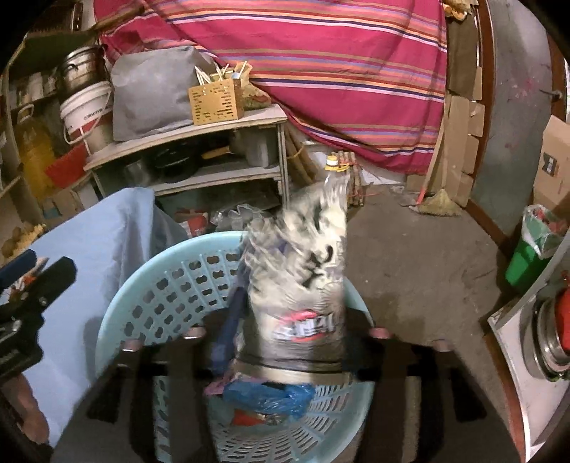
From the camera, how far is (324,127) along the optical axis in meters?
0.978

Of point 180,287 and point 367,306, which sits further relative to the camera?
point 367,306

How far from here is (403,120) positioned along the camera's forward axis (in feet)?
3.088

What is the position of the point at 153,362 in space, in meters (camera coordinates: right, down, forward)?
(-0.049, 0.048, 0.060)

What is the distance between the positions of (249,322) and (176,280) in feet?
0.571

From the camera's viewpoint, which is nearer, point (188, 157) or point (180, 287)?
point (180, 287)

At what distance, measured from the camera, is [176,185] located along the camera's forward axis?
0.737 metres

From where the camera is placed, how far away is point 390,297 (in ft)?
2.400

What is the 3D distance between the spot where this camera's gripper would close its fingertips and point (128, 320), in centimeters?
18.1

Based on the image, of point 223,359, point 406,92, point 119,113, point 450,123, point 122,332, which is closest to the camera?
point 223,359

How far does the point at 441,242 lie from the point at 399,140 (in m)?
0.596

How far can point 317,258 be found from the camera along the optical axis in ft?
0.337

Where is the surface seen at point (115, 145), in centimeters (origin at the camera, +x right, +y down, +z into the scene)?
(-74.1, -38.4, 68.4)

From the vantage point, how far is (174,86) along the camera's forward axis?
52.9 centimetres

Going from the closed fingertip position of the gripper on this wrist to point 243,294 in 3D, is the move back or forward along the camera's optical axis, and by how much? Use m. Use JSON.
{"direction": "back", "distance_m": 0.020}

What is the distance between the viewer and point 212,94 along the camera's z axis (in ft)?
1.738

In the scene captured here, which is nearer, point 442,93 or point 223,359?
point 223,359

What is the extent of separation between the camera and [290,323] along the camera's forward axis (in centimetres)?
9.5

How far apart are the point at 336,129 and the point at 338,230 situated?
1014 millimetres

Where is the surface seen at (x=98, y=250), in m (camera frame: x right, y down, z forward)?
(-0.308, 0.027, 0.262)

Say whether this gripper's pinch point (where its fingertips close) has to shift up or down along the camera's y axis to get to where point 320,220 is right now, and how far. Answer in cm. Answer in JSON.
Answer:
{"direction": "up", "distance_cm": 4.3}

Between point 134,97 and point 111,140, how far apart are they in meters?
0.342

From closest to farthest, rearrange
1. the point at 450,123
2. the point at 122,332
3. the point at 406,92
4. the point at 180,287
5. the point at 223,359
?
the point at 223,359
the point at 122,332
the point at 180,287
the point at 406,92
the point at 450,123

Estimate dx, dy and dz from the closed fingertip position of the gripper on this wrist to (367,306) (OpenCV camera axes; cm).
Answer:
(29.2, 22.3, 58.7)

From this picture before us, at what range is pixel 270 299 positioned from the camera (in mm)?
102

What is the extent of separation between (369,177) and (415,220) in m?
0.398

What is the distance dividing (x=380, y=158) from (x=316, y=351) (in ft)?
4.024
